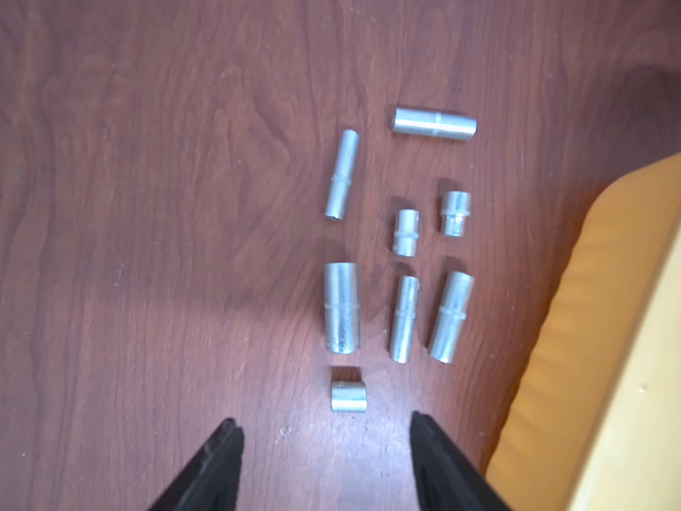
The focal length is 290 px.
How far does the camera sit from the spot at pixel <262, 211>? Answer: Its depth is about 17.1 centimeters.
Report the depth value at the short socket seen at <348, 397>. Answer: 15.9 centimeters or so.
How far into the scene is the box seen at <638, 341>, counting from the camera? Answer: Around 11.5 centimeters.
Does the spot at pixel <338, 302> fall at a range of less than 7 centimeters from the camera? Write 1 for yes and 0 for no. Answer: 0
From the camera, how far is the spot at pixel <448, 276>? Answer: Roughly 16.8 centimeters.
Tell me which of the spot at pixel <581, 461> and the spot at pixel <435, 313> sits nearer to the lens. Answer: The spot at pixel <581, 461> is nearer.
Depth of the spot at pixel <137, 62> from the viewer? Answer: Close to 16.9 centimeters.
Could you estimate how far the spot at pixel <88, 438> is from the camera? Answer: Around 16.5 centimeters.
